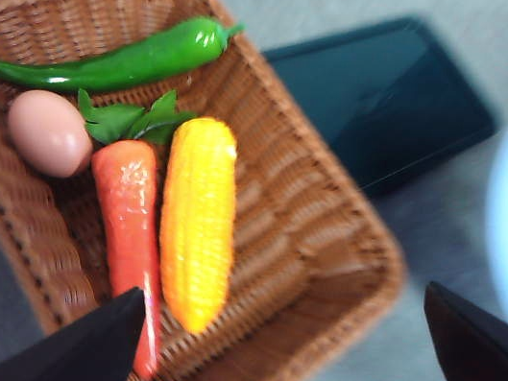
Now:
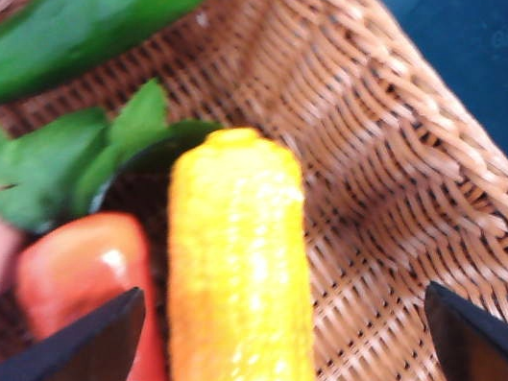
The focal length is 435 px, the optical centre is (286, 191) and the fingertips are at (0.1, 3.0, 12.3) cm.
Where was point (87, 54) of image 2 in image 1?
[138, 78]
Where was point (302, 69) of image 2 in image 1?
[239, 107]
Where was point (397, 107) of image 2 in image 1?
[281, 123]
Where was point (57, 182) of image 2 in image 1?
[118, 127]
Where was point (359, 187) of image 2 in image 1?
[261, 166]
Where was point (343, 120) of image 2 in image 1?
[256, 131]
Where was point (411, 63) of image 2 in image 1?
[288, 105]
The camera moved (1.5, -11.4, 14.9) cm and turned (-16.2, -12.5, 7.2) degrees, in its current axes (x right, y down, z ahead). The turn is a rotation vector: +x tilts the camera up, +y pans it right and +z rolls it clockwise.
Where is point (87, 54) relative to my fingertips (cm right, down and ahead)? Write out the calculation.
Match in image 1: (138, 78)
Lens distortion: small
Without the rotation = (138, 78) rotated by (16.2, 12.5, -7.2) degrees = (206, -41)
Parallax in x = 206 - 87 = 119 px
Pixels from centre = 206 - 286 = -80 px
Depth = (focal length * move right - pixels from centre * move ahead) / parallax = (435 * 1.5 - (-80) * 14.9) / 119 = (652.5 - (-1192)) / 119 = 1844.5 / 119 = 15.5 cm
Right of the camera = (x - centre x) * depth / focal length = (87 - 286) * 15.5 / 435 = -7.1 cm
Down from the camera = (y - centre y) * depth / focal length = (54 - 191) * 15.5 / 435 = -4.9 cm
From the fingertips = (right, down, depth) - fingertips = (-7.1, -4.9, 15.5) - (0.1, 3.0, 12.3) = (-7.2, -7.9, 3.2) cm
Would closing now pinch that exact spot? no
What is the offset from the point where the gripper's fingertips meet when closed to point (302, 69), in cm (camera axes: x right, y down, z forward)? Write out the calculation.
Match in image 1: (239, 107)
Lens distortion: small
Without the rotation = (239, 107) rotated by (16.2, 12.5, -7.2) degrees = (315, -30)
Parallax in y = -30 - 69 = -99 px
Pixels from centre = -30 - 191 = -221 px
Depth = (focal length * move down - pixels from centre * move ahead) / parallax = (435 * (-11.4) - (-221) * 14.9) / (-99) = (-4959 - (-3292.9)) / (-99) = -1666.1 / (-99) = 16.8 cm
Right of the camera = (x - centre x) * depth / focal length = (302 - 286) * 16.8 / 435 = 0.6 cm
Down from the camera = (y - centre y) * depth / focal length = (69 - 191) * 16.8 / 435 = -4.7 cm
From the fingertips = (right, down, depth) - fingertips = (0.6, -4.7, 16.8) - (0.1, 3.0, 12.3) = (0.5, -7.7, 4.5) cm
Would closing now pinch that exact spot? no
